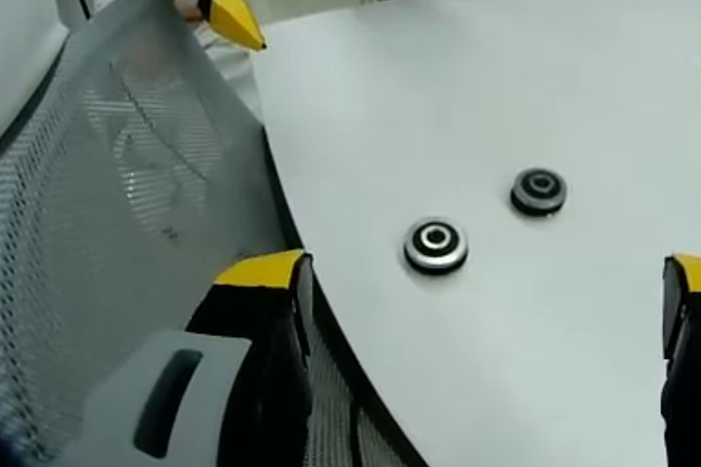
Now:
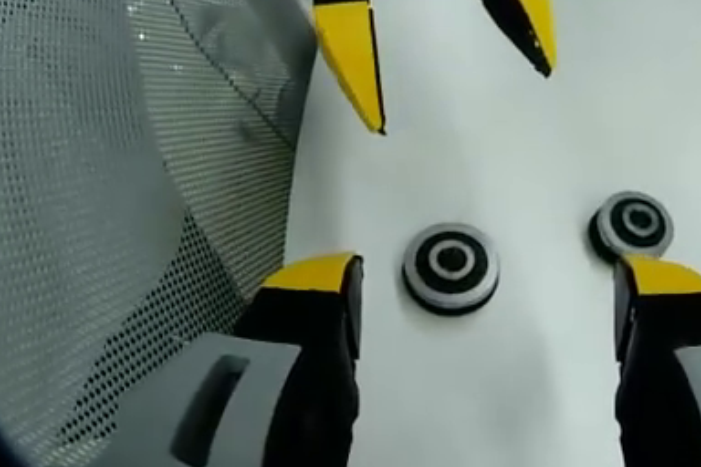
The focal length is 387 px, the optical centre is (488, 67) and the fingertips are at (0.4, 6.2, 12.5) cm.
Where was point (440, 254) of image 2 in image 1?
[428, 235]
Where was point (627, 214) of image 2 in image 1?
[532, 181]
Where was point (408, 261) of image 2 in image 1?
[407, 243]
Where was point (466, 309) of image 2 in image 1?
[453, 267]
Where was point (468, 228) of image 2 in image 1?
[440, 218]
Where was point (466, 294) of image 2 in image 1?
[450, 256]
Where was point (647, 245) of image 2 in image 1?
[549, 197]
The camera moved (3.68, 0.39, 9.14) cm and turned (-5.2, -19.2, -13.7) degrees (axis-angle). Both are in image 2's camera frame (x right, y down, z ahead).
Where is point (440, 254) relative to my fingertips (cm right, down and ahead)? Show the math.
Same point in image 1: (428, 235)
Lens distortion: too large to triangulate
Estimated depth: about 15.2 cm
Right of the camera: about -2.0 cm
Down from the camera: about 8.0 cm
From the fingertips = (right, down, depth) - fingertips = (-2.0, 8.0, 15.2) - (0.4, 6.2, 12.5) = (-2.4, 1.8, 2.7) cm
If I closed now, would that point be between the fingertips? no
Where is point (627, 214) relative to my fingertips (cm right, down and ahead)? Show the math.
Same point in image 1: (532, 181)
Lens distortion: too large to triangulate
Estimated depth: about 17.6 cm
Right of the camera: about 7.0 cm
Down from the camera: about 7.4 cm
From the fingertips = (right, down, depth) - fingertips = (7.0, 7.4, 17.6) - (0.4, 6.2, 12.5) = (6.6, 1.2, 5.1) cm
If I closed now, would that point be between the fingertips? no
